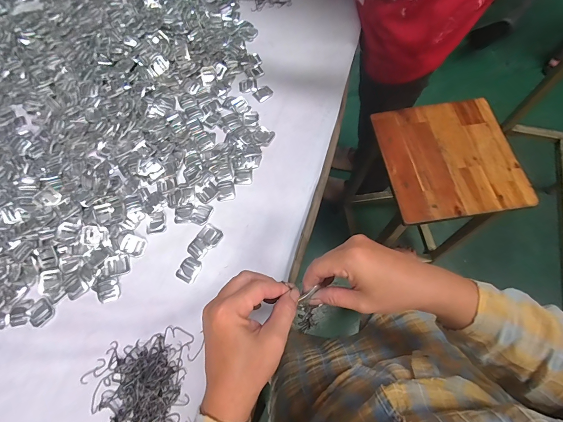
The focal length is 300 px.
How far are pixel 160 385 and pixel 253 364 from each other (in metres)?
0.219

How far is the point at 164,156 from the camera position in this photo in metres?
0.515

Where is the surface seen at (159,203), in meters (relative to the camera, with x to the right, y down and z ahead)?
(-0.200, -0.012, 0.487)

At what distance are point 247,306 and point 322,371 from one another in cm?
31.8

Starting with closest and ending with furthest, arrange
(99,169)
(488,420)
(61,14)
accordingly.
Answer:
(488,420) → (99,169) → (61,14)

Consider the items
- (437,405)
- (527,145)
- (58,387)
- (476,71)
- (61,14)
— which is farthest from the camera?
(476,71)

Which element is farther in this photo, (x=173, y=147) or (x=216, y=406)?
(x=173, y=147)

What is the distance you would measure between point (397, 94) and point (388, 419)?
657 millimetres

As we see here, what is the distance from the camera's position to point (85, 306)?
1.408ft

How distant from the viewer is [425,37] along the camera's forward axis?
0.551 meters

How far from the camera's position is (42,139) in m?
0.544

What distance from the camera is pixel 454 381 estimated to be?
1.039 ft

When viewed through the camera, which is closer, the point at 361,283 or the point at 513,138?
the point at 361,283

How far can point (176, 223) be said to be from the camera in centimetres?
47.7

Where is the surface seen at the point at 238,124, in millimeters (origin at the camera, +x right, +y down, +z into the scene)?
(-78, -157, 542)

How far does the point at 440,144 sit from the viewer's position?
27.39 inches

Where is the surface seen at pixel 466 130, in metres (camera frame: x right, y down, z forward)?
(0.442, -0.193, 0.709)

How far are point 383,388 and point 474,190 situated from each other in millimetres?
517

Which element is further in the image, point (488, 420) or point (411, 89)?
point (411, 89)

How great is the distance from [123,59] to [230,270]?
0.473 metres

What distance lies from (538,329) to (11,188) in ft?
2.331

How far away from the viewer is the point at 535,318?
0.260 m

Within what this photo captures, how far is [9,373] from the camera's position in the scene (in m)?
0.395
